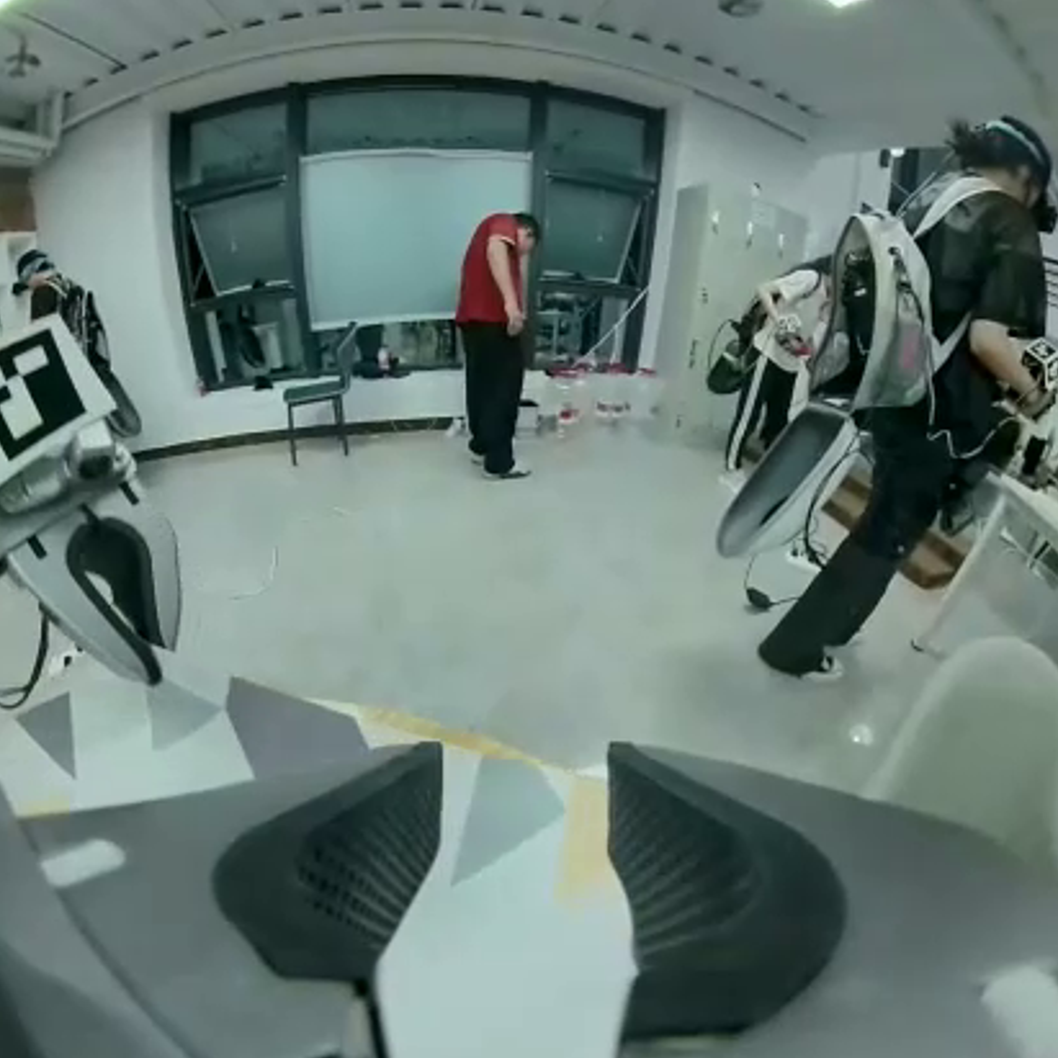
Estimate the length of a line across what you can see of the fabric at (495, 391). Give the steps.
Real size ≈ 75.1 cm
Edge pixels: (491, 321), (501, 473)
Size in the image = √((501 - 491)² + (473 - 321)²) = 152 px
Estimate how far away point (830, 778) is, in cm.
79.4
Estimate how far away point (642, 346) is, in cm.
278.3
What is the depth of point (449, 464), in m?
2.213
